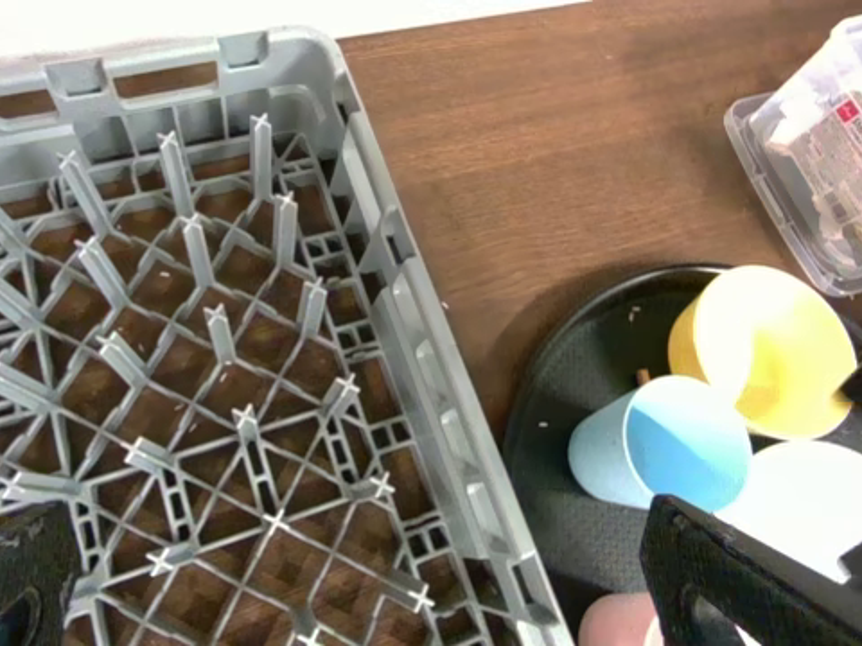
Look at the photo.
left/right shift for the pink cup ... 15 centimetres to the right
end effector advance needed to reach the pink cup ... 15 centimetres
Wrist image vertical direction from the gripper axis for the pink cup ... down
